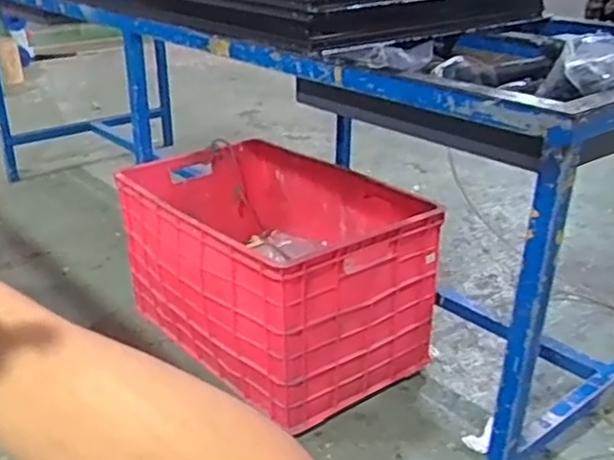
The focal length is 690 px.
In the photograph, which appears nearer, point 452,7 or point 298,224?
point 452,7

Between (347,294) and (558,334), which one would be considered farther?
(558,334)

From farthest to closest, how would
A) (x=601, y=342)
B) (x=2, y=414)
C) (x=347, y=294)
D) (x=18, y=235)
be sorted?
(x=18, y=235), (x=601, y=342), (x=347, y=294), (x=2, y=414)

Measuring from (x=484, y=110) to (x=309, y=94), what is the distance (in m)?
0.405

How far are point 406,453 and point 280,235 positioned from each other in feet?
2.596

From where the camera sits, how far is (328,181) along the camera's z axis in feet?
5.685

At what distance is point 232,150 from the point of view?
6.421 ft

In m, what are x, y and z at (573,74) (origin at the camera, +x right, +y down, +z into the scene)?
(0.370, -0.214, 0.981)

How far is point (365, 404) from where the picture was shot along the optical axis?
149.3 cm

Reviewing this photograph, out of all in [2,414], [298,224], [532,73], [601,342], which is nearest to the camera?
[2,414]

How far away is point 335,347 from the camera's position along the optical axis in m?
1.416

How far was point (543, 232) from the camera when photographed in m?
0.946

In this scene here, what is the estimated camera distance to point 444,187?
8.598ft

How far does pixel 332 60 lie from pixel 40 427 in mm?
995

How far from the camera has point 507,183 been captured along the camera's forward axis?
226.6 cm

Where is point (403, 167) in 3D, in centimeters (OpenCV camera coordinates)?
(36.9, -23.6, 266.3)

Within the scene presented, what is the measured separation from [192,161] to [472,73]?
1.058 m

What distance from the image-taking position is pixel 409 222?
1.437 meters

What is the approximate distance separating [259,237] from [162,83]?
1.149m

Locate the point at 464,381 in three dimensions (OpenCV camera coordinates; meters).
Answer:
(0.361, 0.349, 1.566)

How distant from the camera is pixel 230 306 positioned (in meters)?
1.434

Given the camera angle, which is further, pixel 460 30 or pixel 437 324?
pixel 437 324

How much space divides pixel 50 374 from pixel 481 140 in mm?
867
